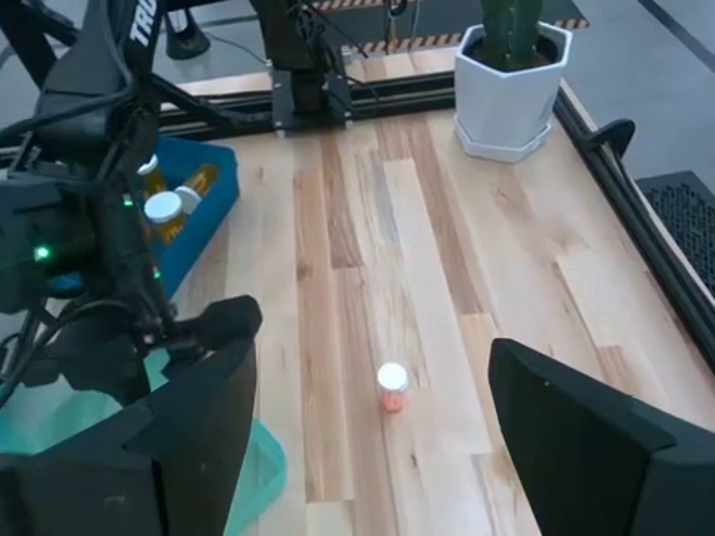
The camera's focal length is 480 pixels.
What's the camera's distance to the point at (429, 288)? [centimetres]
Maybe 57.5 centimetres.
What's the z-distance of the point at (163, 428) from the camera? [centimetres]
About 6.4 centimetres.
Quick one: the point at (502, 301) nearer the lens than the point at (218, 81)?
Yes
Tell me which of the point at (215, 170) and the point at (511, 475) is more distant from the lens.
It's the point at (215, 170).
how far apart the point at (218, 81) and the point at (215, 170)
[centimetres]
It comes to 31.1 centimetres.
